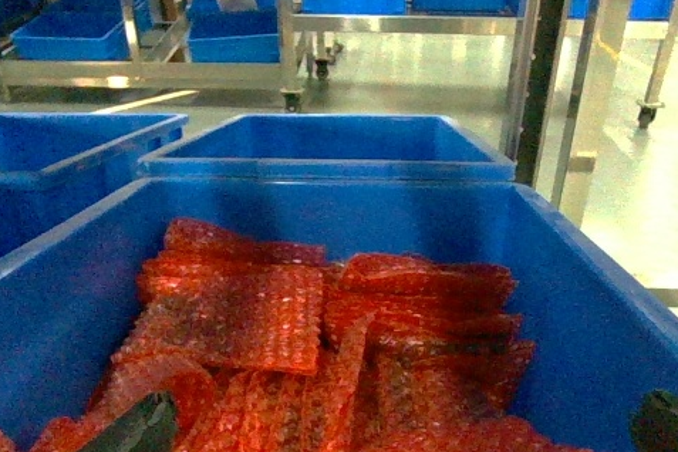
forward distance from the gripper tips along the tool axis to the large blue bin at pixel x=33, y=292:
19.7 cm
the large blue bin at pixel x=33, y=292 left/right of gripper:
left
